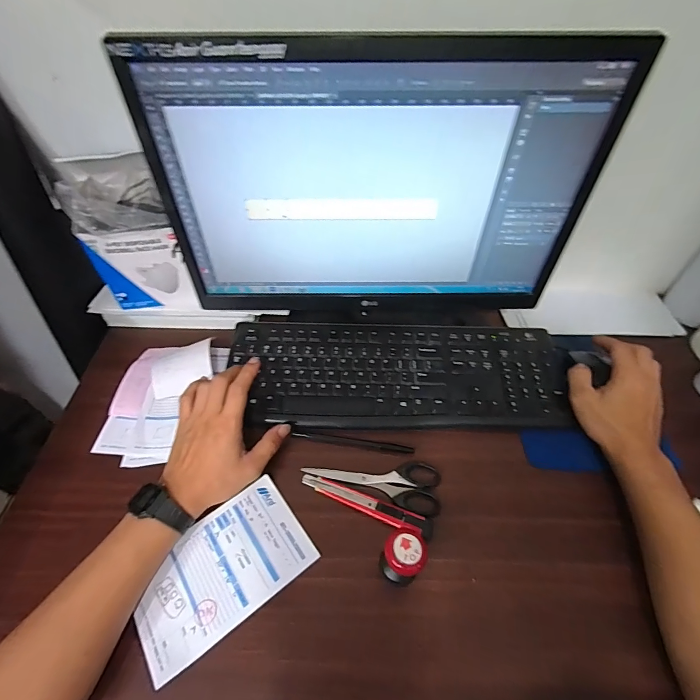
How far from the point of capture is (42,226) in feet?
1.522

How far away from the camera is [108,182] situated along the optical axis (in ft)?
1.491

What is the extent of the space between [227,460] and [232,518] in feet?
0.211

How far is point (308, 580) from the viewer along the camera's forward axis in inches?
13.74

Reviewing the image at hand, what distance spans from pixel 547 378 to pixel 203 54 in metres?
0.491

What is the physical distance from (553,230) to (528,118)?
0.420 ft

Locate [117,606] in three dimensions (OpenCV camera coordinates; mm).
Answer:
(-198, 219, 304)

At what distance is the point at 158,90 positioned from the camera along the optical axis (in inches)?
12.20

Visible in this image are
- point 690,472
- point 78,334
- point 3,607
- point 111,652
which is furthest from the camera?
point 78,334

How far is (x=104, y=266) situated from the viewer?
1.539ft

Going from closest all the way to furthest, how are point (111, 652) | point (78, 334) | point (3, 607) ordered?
point (111, 652)
point (3, 607)
point (78, 334)

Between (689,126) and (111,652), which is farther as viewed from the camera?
(689,126)

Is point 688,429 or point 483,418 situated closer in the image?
point 483,418

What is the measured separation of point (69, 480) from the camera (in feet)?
1.341

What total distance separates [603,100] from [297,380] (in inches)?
16.15

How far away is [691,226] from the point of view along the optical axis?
532mm

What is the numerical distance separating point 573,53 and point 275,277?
13.69 inches

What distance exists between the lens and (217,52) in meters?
0.293

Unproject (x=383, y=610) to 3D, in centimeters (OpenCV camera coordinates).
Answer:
(3.1, 24.5, 33.7)

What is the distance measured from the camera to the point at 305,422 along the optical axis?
0.443 m

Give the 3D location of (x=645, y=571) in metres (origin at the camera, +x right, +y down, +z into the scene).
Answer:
(0.282, 0.213, 0.349)

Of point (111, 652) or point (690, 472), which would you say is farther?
point (690, 472)

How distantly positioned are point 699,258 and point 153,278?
767 millimetres
